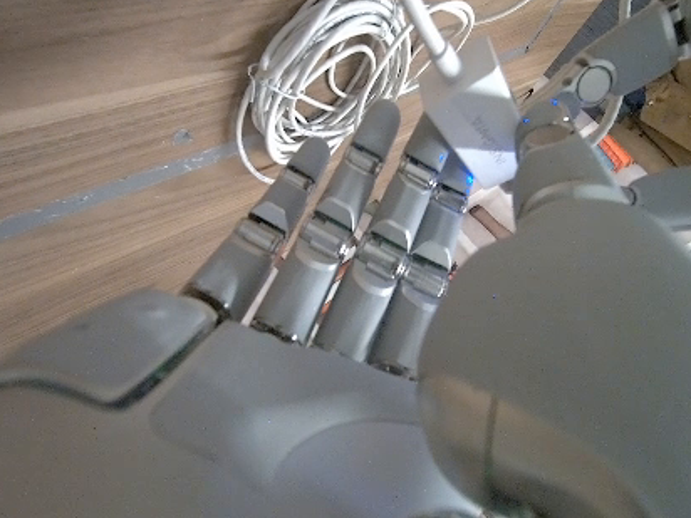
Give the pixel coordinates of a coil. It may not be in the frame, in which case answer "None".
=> 337,52
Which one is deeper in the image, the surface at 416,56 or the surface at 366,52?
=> surface at 416,56
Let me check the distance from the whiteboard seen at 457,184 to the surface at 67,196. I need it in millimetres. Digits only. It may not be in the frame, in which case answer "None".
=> None
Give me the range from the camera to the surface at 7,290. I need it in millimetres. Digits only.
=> 311
